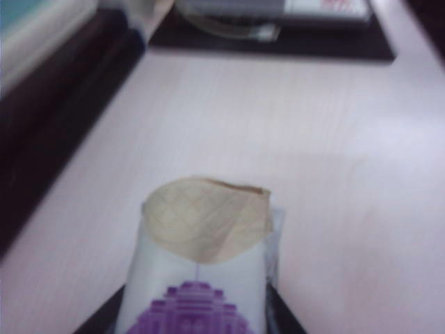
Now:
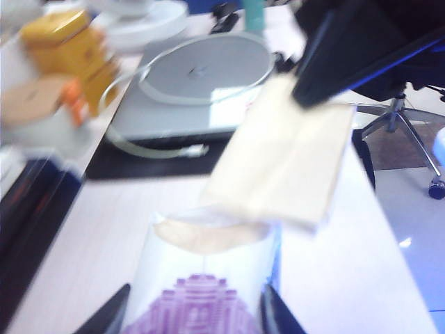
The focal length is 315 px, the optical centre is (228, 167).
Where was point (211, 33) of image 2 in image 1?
out of view
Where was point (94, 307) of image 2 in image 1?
[166, 141]
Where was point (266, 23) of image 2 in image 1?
out of view
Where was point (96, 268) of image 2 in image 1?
[166, 113]
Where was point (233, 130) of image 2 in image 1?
[310, 17]
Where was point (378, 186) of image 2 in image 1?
hidden
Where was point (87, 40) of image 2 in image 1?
out of view
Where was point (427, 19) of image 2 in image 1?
out of view
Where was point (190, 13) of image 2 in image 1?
out of view
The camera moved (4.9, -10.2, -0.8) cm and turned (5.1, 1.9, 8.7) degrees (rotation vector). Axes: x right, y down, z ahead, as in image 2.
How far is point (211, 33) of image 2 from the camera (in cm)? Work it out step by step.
In image 1: out of view, so can't triangulate
Depth by eye ≈ 64.0 cm
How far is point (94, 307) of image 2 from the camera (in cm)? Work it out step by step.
In image 1: (166, 141)
Lens distortion: small
Corrected for the turn = (166, 141) rotated by (-5.1, -1.9, -8.7) degrees = (154, 179)
Parallax in y = 179 − 307 = -128 px
Pixels from centre = 179 − 167 = 12 px
Depth = (focal length × move down − pixels from centre × move ahead) / parallax = (315 × (-10.2) − 12 × (-0.8)) / (-128) = (-3213 − (-9.6)) / (-128) = -3203.4 / (-128) = 25.0 cm
